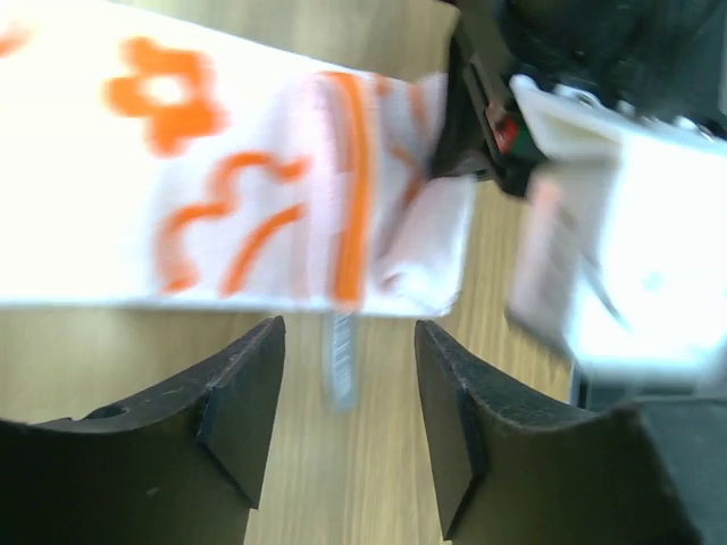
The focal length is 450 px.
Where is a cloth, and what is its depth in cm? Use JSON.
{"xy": [193, 167], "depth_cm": 20.6}
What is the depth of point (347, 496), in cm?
24.7
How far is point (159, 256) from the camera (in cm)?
20.3
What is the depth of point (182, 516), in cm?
7.0
